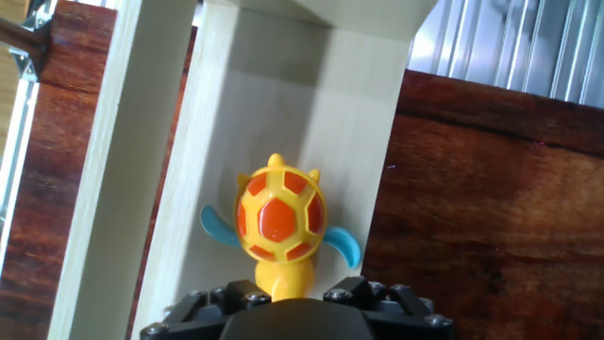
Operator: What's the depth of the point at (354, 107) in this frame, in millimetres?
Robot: About 333 millimetres.
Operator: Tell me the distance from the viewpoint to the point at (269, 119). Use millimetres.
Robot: About 336 millimetres.
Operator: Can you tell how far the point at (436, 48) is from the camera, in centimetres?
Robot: About 58.7 centimetres.
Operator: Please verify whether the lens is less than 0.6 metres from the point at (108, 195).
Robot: Yes.
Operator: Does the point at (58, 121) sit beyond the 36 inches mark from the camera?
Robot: No.
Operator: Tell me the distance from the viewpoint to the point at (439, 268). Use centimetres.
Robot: About 58.3 centimetres.
